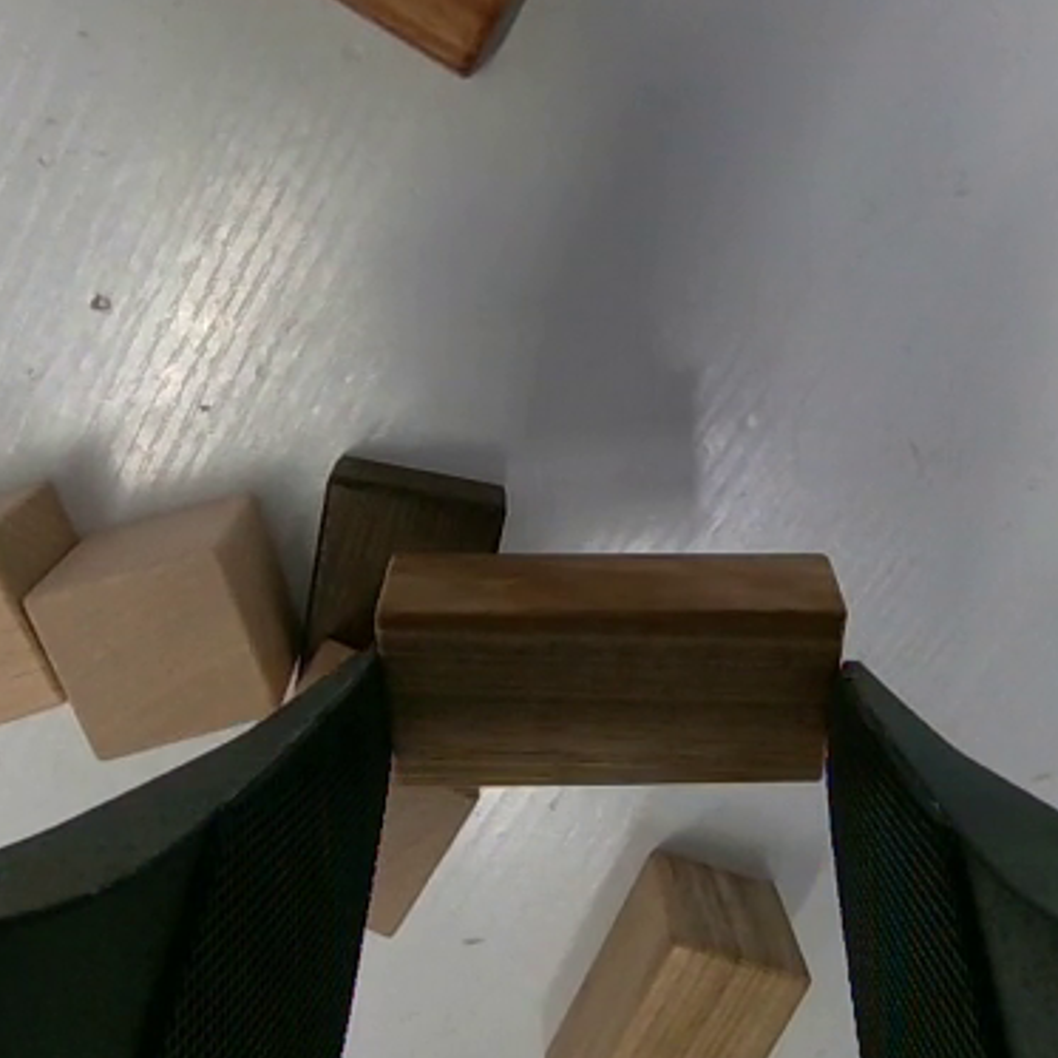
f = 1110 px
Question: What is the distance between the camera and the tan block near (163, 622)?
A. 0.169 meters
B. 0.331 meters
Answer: A

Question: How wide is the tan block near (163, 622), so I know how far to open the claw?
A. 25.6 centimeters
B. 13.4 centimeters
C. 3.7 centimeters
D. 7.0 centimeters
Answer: C

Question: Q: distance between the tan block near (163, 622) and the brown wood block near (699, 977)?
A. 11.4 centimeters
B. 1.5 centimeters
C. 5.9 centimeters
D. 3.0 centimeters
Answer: A

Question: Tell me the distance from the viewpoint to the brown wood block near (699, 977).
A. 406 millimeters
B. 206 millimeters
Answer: B

